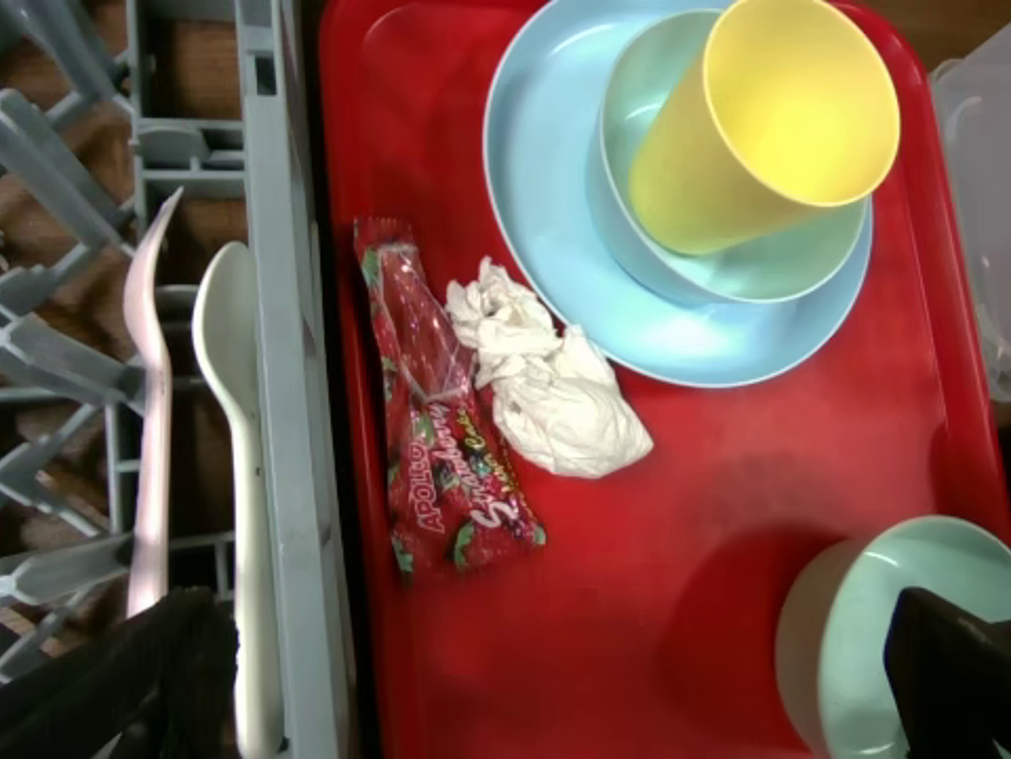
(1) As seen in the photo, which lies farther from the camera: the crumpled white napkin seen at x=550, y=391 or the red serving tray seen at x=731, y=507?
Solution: red serving tray
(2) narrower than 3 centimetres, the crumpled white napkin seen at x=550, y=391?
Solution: No.
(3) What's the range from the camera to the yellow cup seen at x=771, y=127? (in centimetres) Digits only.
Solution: 24.7
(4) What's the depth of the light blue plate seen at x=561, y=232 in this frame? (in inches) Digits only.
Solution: 11.1
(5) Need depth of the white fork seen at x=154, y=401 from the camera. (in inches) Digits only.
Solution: 7.9
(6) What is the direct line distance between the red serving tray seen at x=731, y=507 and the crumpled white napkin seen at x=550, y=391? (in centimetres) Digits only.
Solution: 10.7
